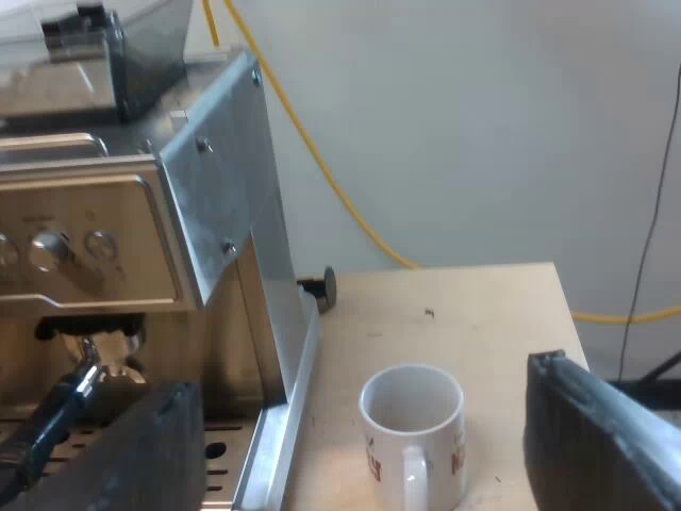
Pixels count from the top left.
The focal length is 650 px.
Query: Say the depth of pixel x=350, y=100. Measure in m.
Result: approximately 1.212 meters
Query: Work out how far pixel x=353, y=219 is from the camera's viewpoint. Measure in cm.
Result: approximately 132.9 centimeters
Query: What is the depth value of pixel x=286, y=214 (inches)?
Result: approximately 52.3 inches
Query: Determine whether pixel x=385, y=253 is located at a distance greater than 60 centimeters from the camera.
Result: yes
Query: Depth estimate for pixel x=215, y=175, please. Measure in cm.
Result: approximately 44.2 centimeters
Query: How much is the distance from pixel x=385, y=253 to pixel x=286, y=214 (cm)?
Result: approximately 22.2 centimeters
